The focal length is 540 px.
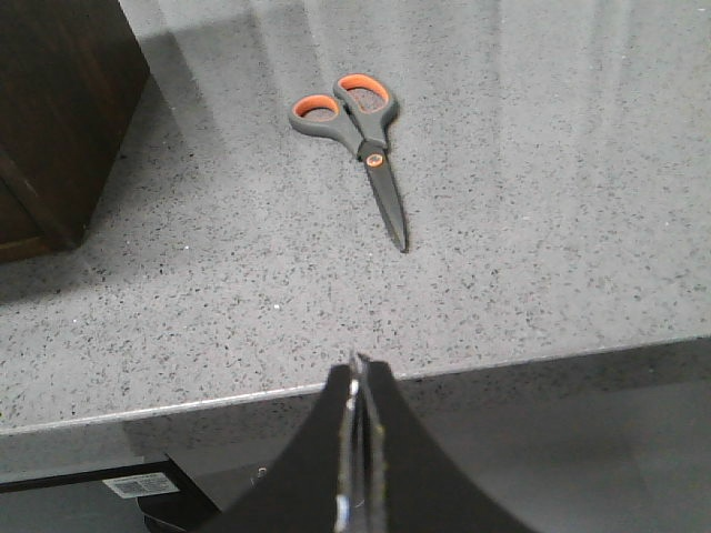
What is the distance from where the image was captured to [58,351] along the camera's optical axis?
29.7 cm

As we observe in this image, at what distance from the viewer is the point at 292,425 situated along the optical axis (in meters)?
0.272

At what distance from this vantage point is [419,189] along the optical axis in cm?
34.0

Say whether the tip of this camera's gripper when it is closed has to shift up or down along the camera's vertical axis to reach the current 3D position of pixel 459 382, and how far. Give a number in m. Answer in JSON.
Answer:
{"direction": "down", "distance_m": 0.027}

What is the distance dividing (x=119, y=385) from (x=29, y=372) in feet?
0.189

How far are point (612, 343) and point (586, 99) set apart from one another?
20.3 cm

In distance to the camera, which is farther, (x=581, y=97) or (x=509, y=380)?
(x=581, y=97)

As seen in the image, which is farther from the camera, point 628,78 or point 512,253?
point 628,78

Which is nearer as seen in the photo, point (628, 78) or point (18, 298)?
point (18, 298)

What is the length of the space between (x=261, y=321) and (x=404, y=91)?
0.768 ft

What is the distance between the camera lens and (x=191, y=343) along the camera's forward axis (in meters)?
0.285

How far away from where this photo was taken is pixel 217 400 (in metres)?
0.259

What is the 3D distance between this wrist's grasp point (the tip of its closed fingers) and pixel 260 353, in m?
0.164

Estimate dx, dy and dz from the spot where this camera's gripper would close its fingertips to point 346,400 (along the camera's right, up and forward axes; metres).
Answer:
(-0.003, 0.007, -0.023)

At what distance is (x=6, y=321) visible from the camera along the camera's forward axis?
0.321 metres

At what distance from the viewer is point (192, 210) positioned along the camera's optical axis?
1.204 ft

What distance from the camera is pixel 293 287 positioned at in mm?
300

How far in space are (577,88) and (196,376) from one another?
317 millimetres

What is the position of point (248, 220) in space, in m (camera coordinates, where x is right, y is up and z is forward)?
(-0.072, 0.022, 0.349)

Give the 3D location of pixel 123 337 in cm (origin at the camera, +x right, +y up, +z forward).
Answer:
(-12.8, -4.4, 29.6)

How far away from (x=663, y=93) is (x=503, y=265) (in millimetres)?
187

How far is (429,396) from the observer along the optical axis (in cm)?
25.9

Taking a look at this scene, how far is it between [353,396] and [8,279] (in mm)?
335

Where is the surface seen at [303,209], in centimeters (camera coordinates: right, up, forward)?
(-3.6, 2.9, 34.8)

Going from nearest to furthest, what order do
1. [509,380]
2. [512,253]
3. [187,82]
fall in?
[509,380] → [512,253] → [187,82]

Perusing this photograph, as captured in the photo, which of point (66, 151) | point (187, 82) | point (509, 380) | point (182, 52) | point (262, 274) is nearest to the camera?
point (509, 380)

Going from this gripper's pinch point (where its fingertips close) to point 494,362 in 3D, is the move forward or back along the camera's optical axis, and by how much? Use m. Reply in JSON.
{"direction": "forward", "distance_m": 0.128}
